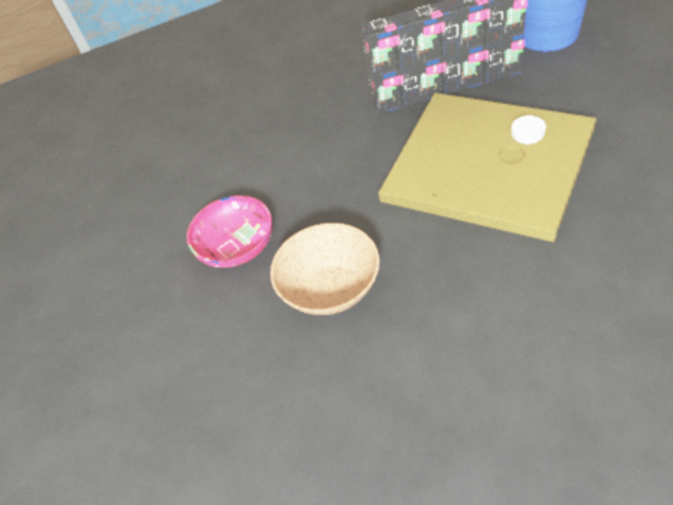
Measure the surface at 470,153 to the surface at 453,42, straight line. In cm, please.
14.5 centimetres
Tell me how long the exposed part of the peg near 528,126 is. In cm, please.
0.9 centimetres
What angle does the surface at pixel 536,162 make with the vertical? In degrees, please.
90 degrees
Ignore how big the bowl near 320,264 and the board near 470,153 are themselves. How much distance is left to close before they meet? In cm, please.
8.2 centimetres
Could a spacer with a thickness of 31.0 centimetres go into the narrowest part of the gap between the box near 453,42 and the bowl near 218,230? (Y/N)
N
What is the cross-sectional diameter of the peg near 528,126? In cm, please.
3.7 centimetres
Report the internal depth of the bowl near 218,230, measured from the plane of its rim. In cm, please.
2.6 centimetres
